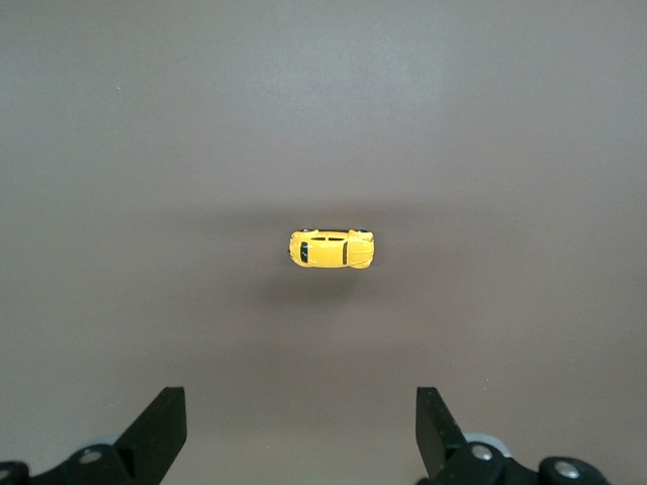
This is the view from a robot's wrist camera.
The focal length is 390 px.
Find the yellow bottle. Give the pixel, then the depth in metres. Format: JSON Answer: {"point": null, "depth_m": null}
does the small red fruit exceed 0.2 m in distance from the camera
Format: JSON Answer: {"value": null}
How far into the scene is the surface at (338, 65), counting from the camera? (in metres) Format: JSON Answer: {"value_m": 0.450}
Where in the image can you see the car? Format: JSON Answer: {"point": [332, 250]}
Please report the distance between the lens and the surface at (117, 350). (in metres) Format: JSON Answer: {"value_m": 0.550}
